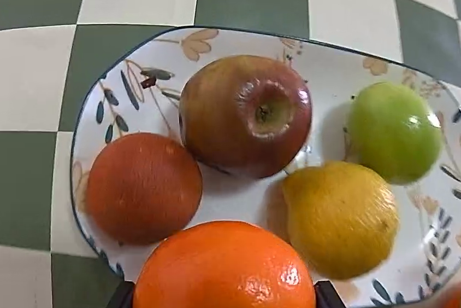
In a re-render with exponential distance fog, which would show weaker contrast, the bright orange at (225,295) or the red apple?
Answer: the red apple
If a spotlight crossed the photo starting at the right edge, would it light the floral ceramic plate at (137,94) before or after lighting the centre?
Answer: after
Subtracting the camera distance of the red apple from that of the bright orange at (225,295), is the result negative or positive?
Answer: negative
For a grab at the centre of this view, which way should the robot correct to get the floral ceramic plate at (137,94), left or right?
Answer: left
